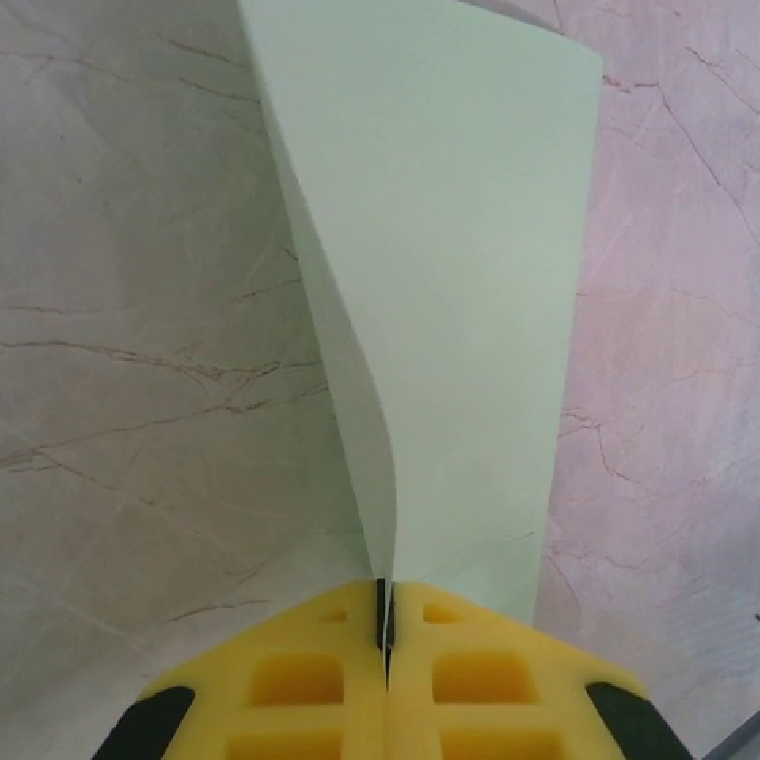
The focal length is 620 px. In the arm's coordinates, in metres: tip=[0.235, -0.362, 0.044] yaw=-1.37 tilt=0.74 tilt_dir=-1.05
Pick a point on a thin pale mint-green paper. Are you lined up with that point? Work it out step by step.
Thin pale mint-green paper: at (431, 122)
Going straight down, the gripper lands at: (293, 553)
Offset right in the picture ≈ 0.032 m
Offset up in the picture ≈ 0.075 m
Picture right, in the arm's axes = (cos(yaw), sin(yaw)) = (cos(-1.37), sin(-1.37)) = (0.199, -0.980)
Picture up, in the arm's axes = (-sin(yaw), cos(yaw)) = (0.980, 0.199)
Move = offset right × picture right + offset up × picture up = 0.032 × (0.199, -0.980) + 0.075 × (0.980, 0.199) = (0.080, -0.016) m
Target = tip + move = (0.235, -0.362) + (0.080, -0.016) = (0.315, -0.378) m
Length of the move = √(0.080² + (-0.016)²) = 0.082 m
Lined up (within 0.02 m)? 0.082 ≥ 0.02, so no
